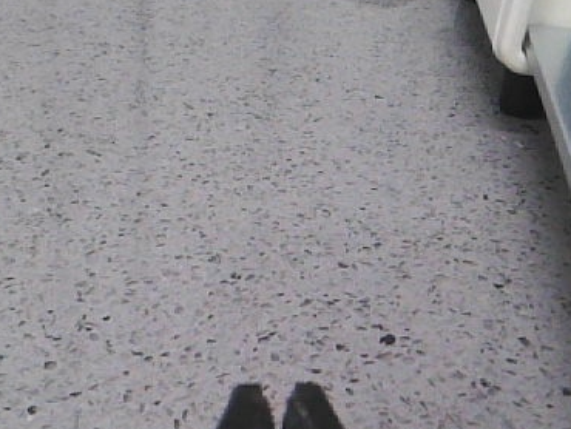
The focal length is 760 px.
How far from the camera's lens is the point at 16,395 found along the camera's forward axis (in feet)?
0.571

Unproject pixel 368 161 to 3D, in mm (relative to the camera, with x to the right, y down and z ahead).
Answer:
(30, -19, 273)

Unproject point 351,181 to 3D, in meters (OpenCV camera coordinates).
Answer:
(0.022, -0.011, 0.261)

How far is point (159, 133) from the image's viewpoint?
28.0cm

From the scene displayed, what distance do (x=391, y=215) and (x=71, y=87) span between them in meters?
0.146

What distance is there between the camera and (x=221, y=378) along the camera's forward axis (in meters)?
0.182

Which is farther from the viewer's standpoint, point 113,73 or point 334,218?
point 113,73

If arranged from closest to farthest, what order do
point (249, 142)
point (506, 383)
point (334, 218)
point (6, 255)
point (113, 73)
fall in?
point (506, 383) < point (6, 255) < point (334, 218) < point (249, 142) < point (113, 73)

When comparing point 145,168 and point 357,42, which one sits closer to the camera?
point 145,168

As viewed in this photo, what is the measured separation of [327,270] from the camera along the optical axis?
8.63 inches

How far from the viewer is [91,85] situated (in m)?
0.311

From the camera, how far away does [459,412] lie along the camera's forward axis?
7.01 inches

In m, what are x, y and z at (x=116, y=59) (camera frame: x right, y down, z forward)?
(-0.074, -0.068, 0.334)

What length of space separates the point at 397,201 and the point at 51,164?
117mm

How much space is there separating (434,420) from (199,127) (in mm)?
152

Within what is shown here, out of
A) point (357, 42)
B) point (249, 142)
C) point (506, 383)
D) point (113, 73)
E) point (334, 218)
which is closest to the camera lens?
point (506, 383)

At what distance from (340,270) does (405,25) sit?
0.209 m

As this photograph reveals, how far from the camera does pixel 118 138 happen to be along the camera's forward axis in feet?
0.905

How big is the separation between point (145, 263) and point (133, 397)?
0.165ft

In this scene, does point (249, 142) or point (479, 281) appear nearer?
point (479, 281)

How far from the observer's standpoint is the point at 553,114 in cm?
22.8

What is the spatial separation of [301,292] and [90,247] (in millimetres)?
63

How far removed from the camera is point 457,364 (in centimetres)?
19.1
